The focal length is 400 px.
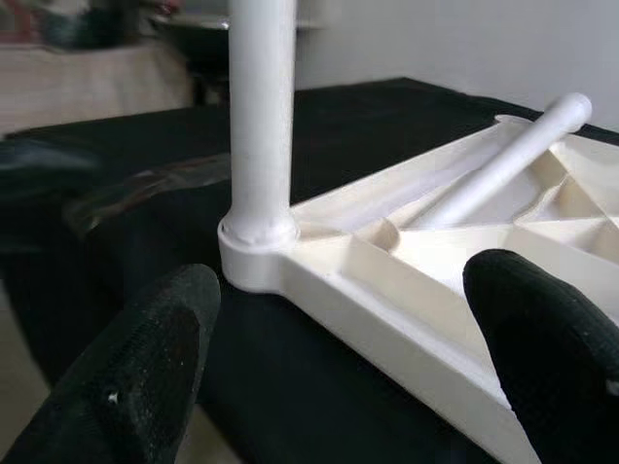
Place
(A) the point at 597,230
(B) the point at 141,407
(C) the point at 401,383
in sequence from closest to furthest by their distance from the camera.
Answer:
(B) the point at 141,407 → (C) the point at 401,383 → (A) the point at 597,230

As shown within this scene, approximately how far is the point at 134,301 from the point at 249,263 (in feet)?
0.565

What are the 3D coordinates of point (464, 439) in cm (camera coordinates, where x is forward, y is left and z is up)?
(19.0, -7.5, -9.9)

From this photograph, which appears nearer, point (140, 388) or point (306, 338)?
point (140, 388)

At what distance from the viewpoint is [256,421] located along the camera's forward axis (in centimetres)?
19.2

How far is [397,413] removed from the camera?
0.197 m

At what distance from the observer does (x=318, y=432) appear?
0.188 meters

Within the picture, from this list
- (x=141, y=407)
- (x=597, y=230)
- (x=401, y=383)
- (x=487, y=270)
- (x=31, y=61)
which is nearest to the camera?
(x=141, y=407)

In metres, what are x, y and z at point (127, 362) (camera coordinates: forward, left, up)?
(0.064, 0.029, -0.021)

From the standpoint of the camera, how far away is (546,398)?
2.74 inches

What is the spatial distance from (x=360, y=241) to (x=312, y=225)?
4.6 centimetres

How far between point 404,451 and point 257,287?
0.125 m

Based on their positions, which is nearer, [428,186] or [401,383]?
[401,383]

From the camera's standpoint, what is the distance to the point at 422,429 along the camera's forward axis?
191mm

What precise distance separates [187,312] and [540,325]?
67 mm

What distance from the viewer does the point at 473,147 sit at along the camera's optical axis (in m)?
0.489

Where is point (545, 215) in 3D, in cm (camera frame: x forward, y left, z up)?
(36.1, -21.7, 1.5)

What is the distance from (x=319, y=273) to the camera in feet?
0.773

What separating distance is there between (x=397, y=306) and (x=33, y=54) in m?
1.020

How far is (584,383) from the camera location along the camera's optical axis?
61mm

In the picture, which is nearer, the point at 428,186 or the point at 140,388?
the point at 140,388

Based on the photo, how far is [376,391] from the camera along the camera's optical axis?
20.7 cm
